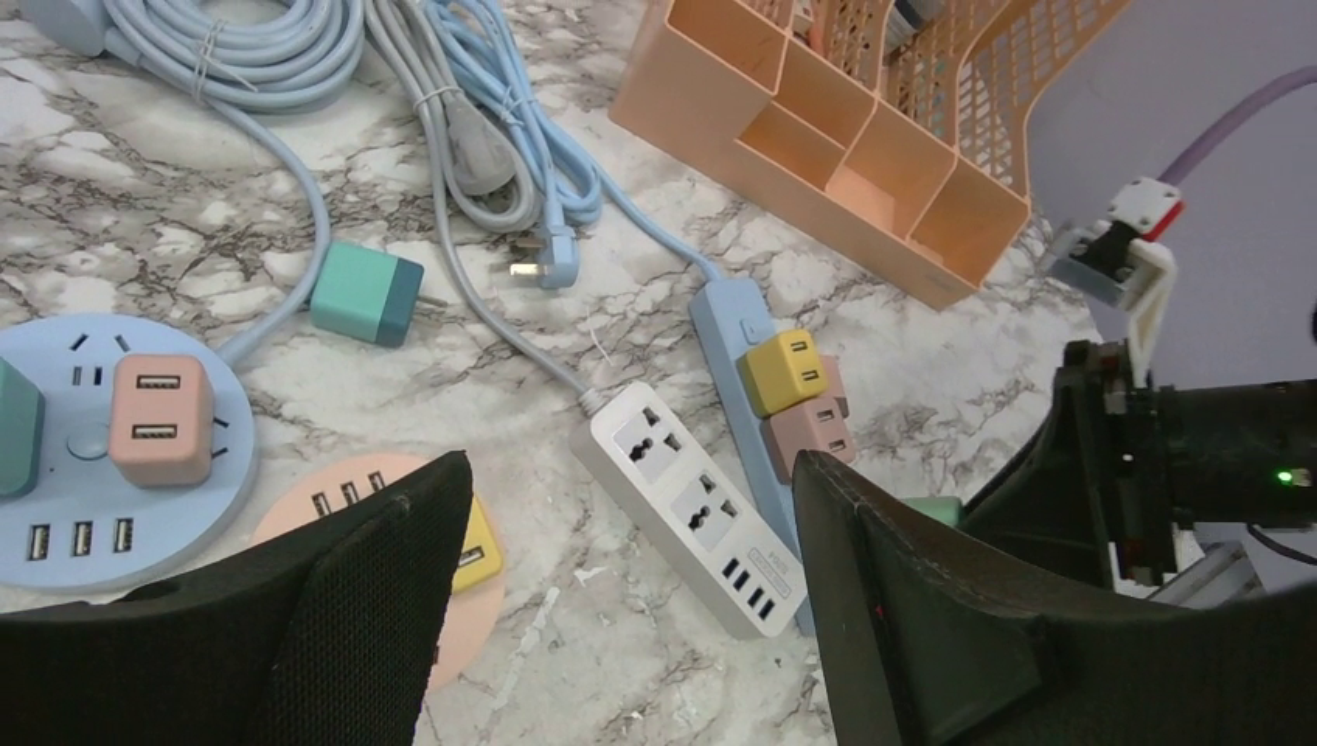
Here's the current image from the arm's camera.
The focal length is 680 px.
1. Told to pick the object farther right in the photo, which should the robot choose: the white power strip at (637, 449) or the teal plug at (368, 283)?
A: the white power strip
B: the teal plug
A
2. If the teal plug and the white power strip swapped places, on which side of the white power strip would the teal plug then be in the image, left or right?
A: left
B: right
B
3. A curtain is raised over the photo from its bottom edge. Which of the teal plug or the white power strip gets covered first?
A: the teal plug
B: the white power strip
B
